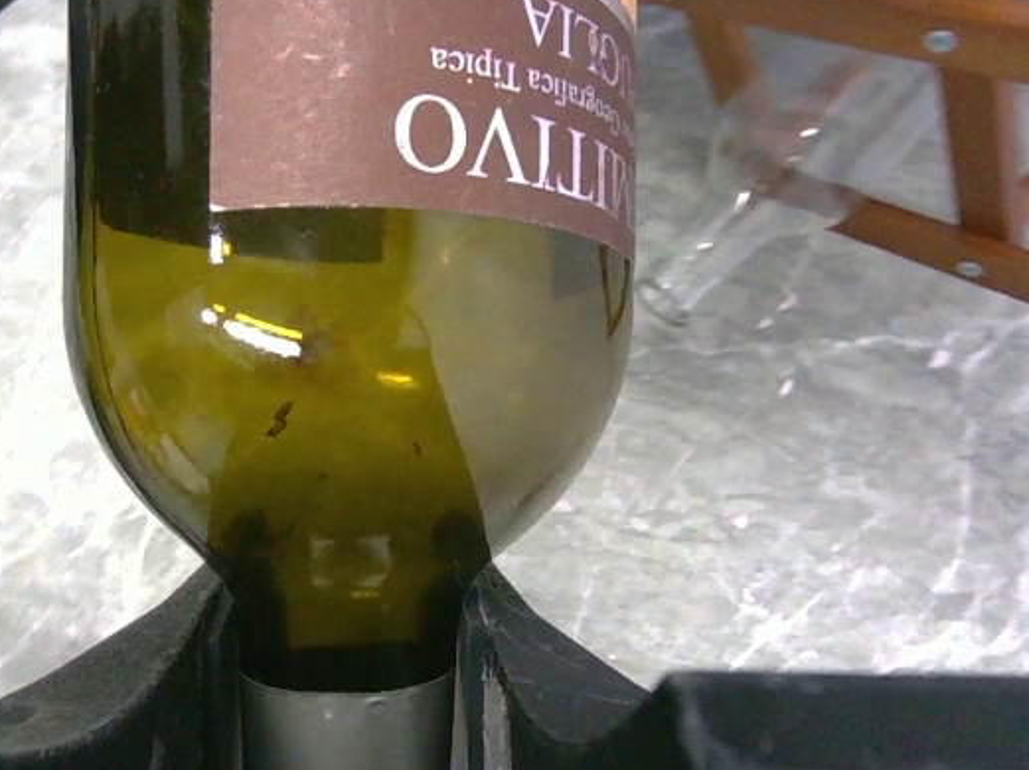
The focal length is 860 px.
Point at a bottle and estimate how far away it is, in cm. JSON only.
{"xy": [354, 151], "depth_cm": 8.1}
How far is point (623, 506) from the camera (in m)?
0.404
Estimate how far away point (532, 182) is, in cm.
8.8
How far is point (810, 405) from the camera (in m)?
0.405
